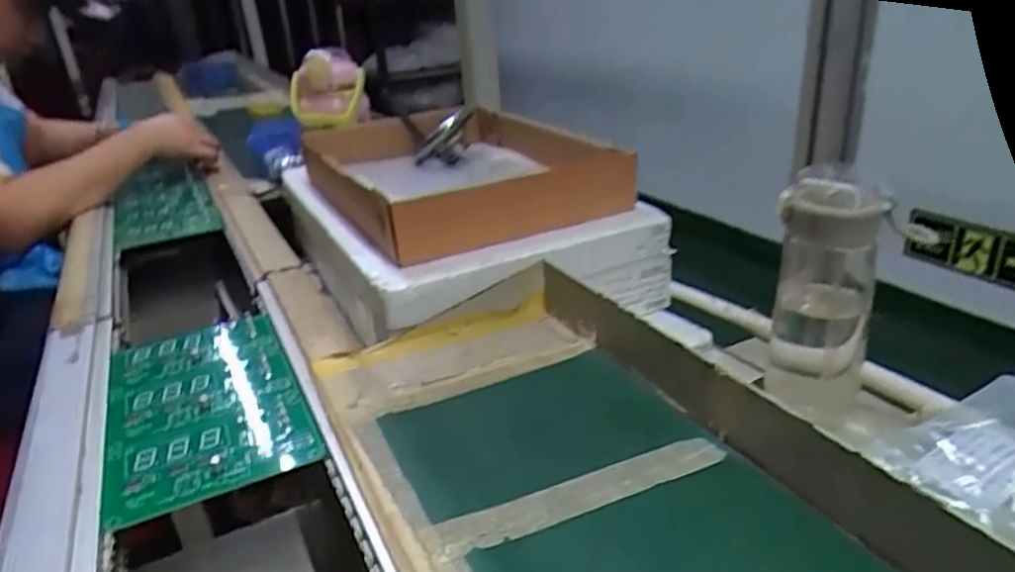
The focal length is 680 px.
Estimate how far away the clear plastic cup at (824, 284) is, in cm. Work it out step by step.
Edge pixels: (836, 169), (792, 372)
Physical size ≈ 16.9 cm
Apparent size = √((836 - 792)² + (372 - 169)²) = 208 px
Distance from the camera = focal length × physical size / apparent size = 680 × 16.9 / 208 = 55.2 cm
